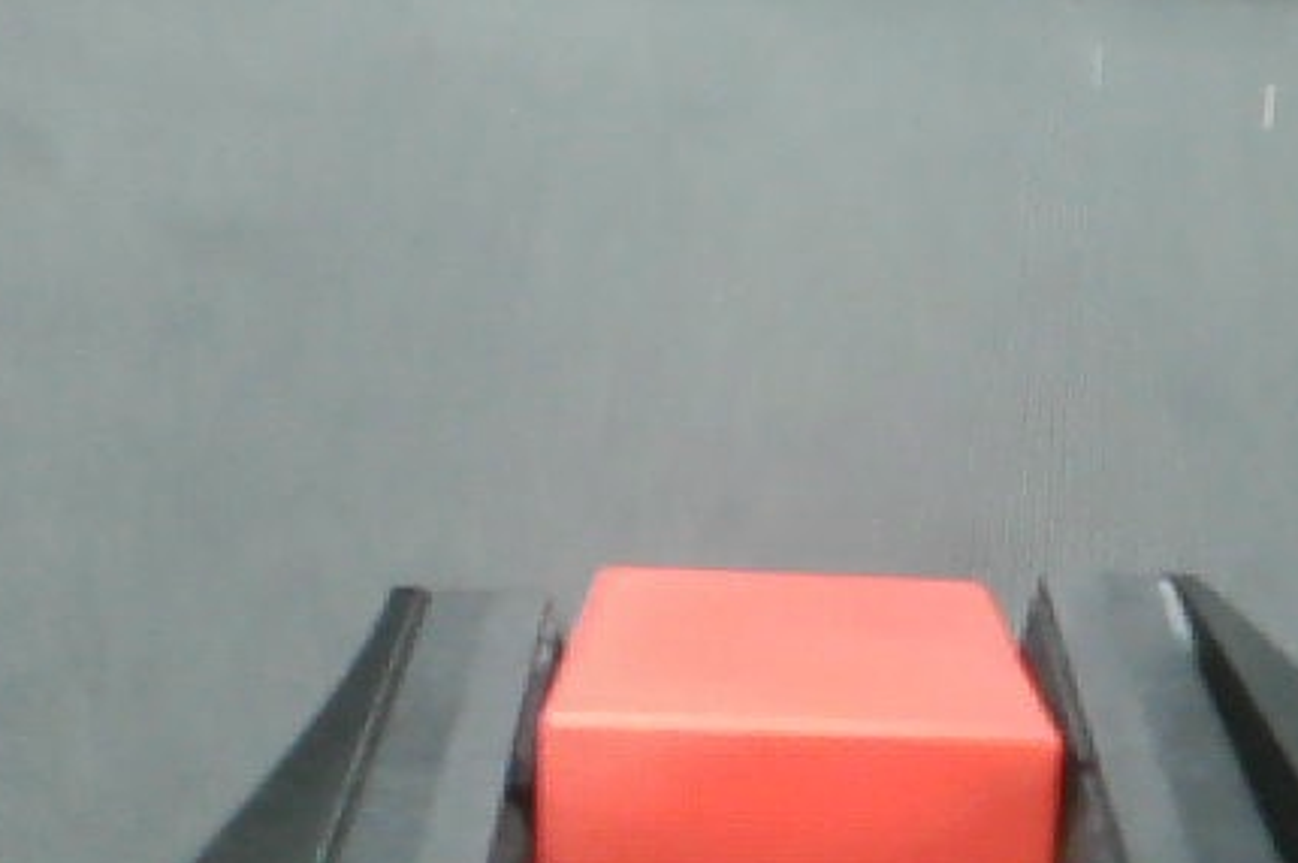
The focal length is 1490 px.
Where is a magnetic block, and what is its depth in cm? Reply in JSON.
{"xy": [798, 770], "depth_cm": 9.1}
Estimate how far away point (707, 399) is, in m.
0.538
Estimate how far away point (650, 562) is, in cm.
46.5
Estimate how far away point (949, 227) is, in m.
0.654
